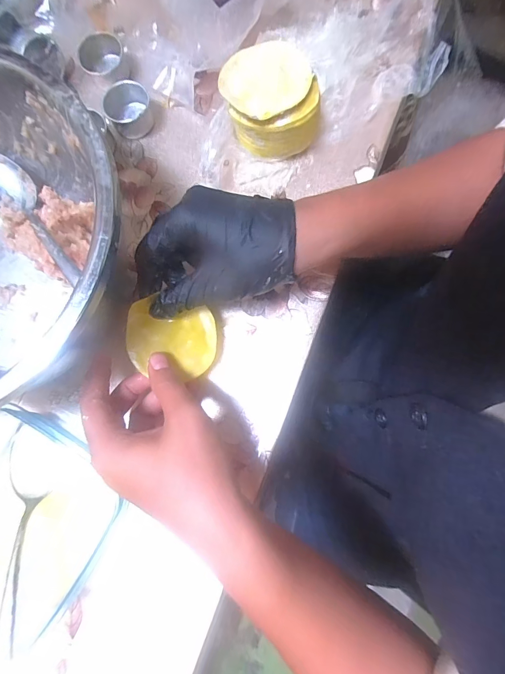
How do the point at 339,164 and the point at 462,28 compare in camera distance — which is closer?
the point at 339,164

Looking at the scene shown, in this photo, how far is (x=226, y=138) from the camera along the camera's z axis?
1.034 feet

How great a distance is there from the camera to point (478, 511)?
0.166 m

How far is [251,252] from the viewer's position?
0.737 ft

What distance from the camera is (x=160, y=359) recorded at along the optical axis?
259 mm

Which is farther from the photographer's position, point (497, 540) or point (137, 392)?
point (137, 392)

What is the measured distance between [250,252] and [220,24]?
0.767 feet

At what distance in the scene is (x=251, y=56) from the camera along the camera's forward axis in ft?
0.930

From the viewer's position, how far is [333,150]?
1.067 feet

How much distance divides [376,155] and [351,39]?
11.4cm

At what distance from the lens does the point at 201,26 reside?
12.24 inches

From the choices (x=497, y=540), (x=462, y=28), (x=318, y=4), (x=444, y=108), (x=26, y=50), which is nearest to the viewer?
(x=497, y=540)

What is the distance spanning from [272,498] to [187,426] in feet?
0.811

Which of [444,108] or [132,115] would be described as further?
[444,108]

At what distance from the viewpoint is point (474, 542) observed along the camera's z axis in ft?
0.545

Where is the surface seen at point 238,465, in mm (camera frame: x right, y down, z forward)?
(-12, 104, 283)

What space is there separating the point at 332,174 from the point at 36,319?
0.974 ft

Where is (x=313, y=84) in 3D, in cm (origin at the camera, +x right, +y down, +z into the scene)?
(4.9, -20.2, 28.0)

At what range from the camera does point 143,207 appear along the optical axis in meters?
0.326

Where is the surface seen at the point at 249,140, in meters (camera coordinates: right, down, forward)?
(-0.003, -0.173, 0.307)

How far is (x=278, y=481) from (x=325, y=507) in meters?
0.062

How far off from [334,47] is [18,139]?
0.294 metres

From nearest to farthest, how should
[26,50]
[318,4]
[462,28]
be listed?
[26,50], [318,4], [462,28]
